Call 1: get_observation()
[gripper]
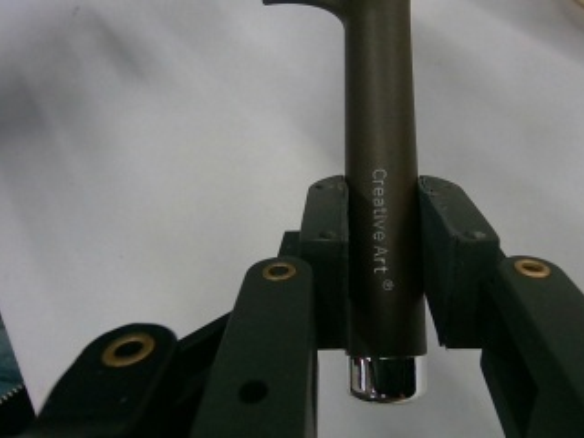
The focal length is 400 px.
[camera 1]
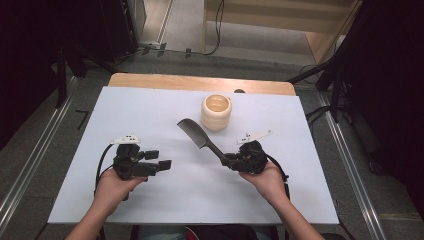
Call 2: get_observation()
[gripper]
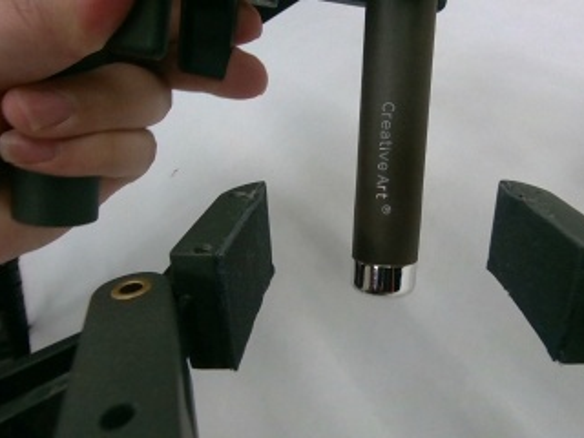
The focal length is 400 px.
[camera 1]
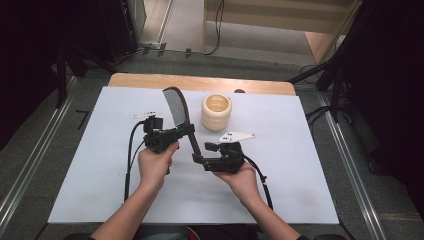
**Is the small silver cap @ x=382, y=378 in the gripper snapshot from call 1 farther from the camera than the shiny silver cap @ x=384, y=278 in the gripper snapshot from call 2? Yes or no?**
No.

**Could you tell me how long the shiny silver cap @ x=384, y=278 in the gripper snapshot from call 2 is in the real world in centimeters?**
Around 1.6 centimeters.

